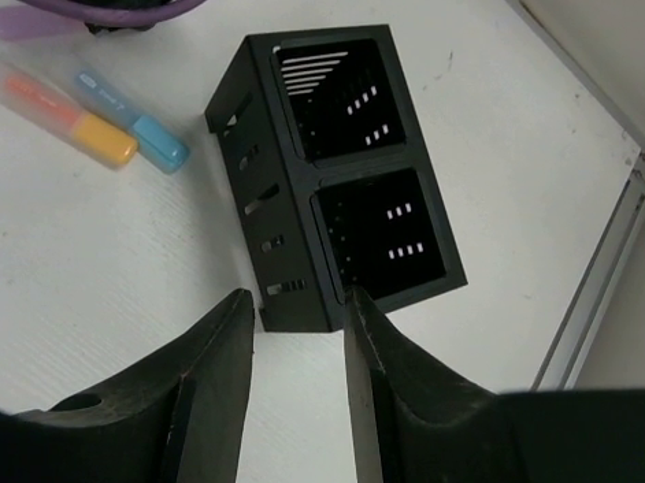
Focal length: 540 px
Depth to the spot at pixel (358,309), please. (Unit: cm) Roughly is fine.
The depth is 12 centimetres.
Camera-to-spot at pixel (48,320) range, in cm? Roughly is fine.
38 centimetres.
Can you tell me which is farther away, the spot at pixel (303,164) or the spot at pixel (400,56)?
the spot at pixel (400,56)
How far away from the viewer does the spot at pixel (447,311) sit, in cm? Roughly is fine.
The spot at pixel (447,311) sits about 51 centimetres away.
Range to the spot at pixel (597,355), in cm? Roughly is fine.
Somewhere near 59 centimetres.
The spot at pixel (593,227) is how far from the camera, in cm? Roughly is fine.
Looks like 60 centimetres.
